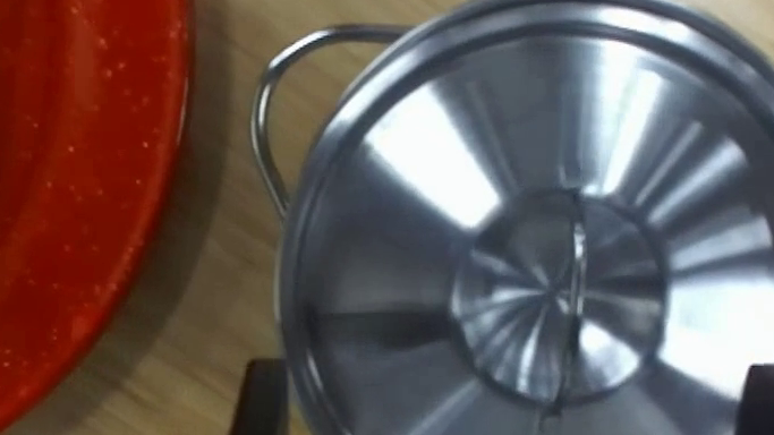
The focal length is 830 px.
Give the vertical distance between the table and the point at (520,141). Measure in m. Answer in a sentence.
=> Its height is 0.041 metres.
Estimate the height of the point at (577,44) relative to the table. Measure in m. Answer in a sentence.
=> Its height is 0.044 metres.
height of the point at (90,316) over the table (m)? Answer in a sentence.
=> Its height is 0.017 metres.
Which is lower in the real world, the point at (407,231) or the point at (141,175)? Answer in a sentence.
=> The point at (141,175) is lower.
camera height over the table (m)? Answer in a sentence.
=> The camera is at 0.228 metres.
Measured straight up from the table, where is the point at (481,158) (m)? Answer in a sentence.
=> It's 0.041 metres up.
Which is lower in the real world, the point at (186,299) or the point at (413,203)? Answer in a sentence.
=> It's the point at (186,299).
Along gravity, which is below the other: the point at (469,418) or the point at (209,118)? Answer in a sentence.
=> The point at (209,118) is lower.
